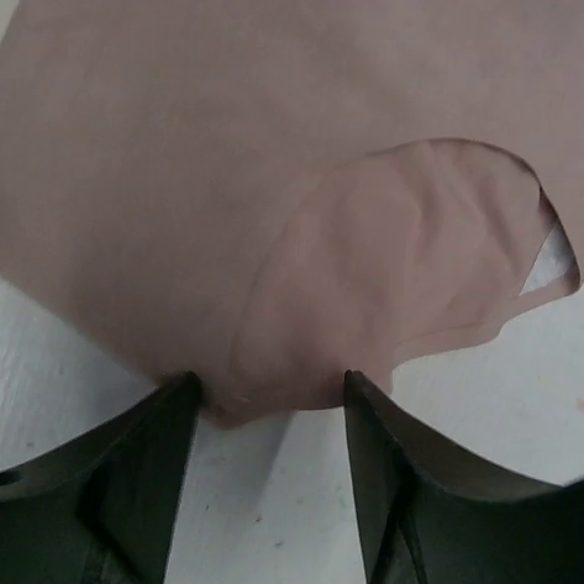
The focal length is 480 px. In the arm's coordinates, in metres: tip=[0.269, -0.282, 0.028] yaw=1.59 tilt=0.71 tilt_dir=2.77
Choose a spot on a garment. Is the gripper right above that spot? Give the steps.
Garment: pixel (269, 196)
Where the gripper would land: (258, 366)
Gap right in the image ≈ 0.004 m
Gap up in the image ≈ 0.055 m
Image right, in the arm's axes = (cos(yaw), sin(yaw)) = (cos(1.59), sin(1.59)) = (-0.019, 1.000)
Image up, in the arm's axes = (-sin(yaw), cos(yaw)) = (-1.000, -0.019)
Move = gap right × image right + gap up × image up = 0.004 × (-0.019, 1.000) + 0.055 × (-1.000, -0.019) = (-0.055, 0.003) m
Target = tip + move = (0.269, -0.282) + (-0.055, 0.003) = (0.214, -0.279) m
Length of the move = √((-0.055)² + 0.003²) = 0.055 m
Lined up (within 0.02 m)? 0.055 ≥ 0.02, so no
